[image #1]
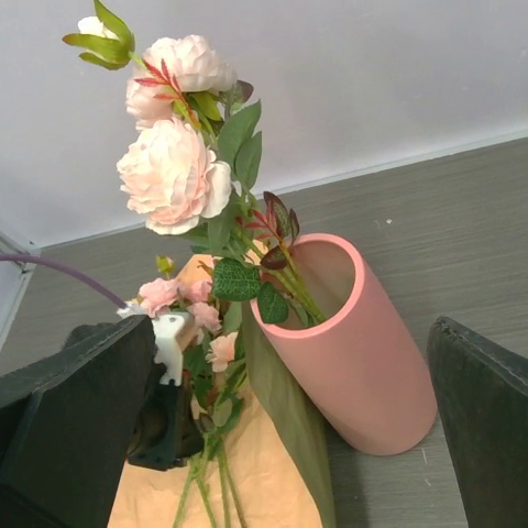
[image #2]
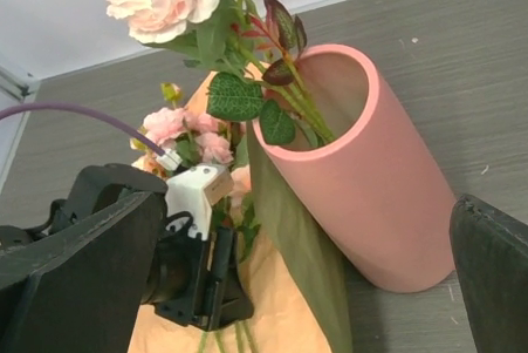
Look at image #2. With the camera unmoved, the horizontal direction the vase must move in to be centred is left.
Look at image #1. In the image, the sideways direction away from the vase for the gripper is left.
